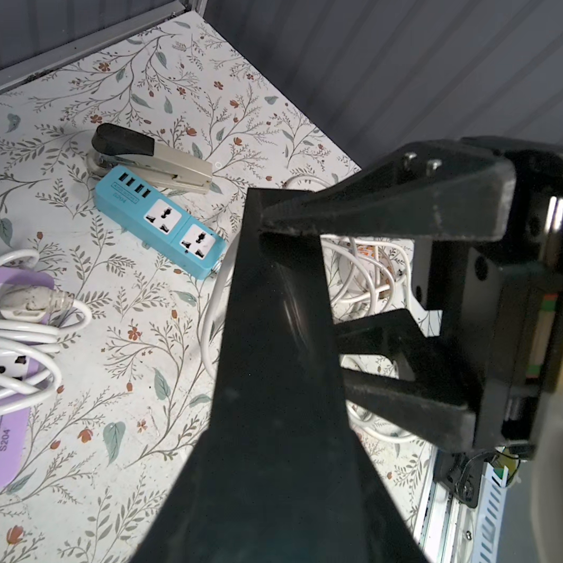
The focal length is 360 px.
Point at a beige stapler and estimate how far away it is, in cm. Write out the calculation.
Position in the image: (167, 168)
Edge pixels: (92, 148), (211, 168)
Size in the image = √((211 − 92)² + (168 − 148)²) = 121 px
Real size ≈ 14.2 cm
Depth = focal length × real size / size in the image = 360 × 14.2 / 121 = 42.2 cm
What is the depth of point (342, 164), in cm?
65.5
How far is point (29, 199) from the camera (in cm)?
39.3
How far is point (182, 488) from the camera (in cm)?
6.3
